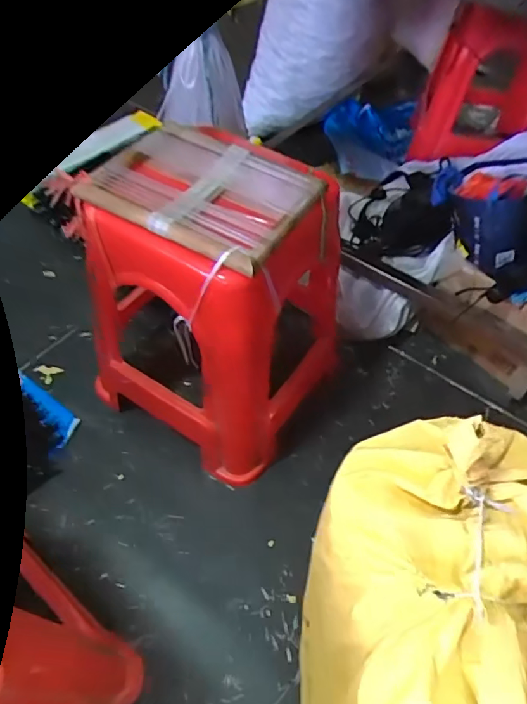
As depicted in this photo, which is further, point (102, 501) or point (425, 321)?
point (425, 321)

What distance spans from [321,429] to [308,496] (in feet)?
0.521

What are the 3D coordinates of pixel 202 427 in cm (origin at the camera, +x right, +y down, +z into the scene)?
(-11.2, 13.8, 91.8)

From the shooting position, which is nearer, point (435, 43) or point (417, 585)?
point (417, 585)

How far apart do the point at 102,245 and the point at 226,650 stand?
689 mm

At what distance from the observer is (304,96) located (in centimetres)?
166.2

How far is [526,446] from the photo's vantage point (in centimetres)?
49.9

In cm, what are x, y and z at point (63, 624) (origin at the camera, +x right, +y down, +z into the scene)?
(-26.9, 36.5, 67.3)

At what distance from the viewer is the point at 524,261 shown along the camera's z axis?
42.77 inches

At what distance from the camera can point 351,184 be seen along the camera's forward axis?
1620 mm

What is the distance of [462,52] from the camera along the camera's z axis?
5.000ft

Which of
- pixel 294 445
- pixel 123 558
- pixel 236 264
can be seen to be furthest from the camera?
pixel 294 445

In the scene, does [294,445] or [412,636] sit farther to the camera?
[294,445]

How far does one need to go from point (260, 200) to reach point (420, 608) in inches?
21.50

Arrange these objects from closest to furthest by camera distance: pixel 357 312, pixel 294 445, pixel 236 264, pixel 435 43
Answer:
pixel 236 264 → pixel 294 445 → pixel 357 312 → pixel 435 43

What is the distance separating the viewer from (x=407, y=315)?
1218 millimetres

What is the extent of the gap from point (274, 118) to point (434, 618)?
64.79 inches

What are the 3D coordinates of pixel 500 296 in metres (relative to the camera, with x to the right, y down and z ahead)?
(0.498, -0.116, 1.053)

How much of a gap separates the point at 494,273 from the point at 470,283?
5.9cm

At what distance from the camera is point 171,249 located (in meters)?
0.680

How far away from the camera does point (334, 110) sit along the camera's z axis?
1842 mm

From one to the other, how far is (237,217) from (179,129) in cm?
21.8

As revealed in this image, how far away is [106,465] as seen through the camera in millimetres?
1019
